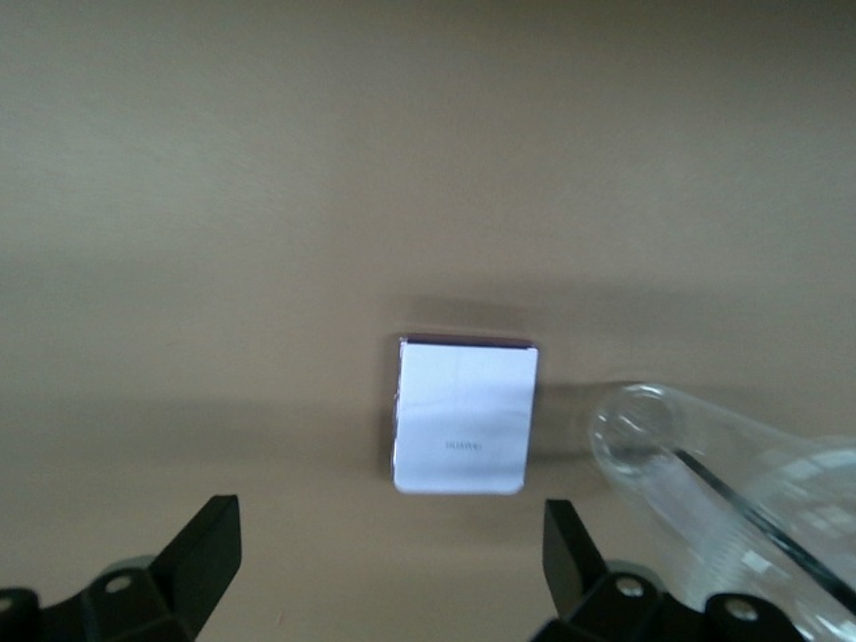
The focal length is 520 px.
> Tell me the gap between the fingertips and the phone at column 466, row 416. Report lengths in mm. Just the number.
123
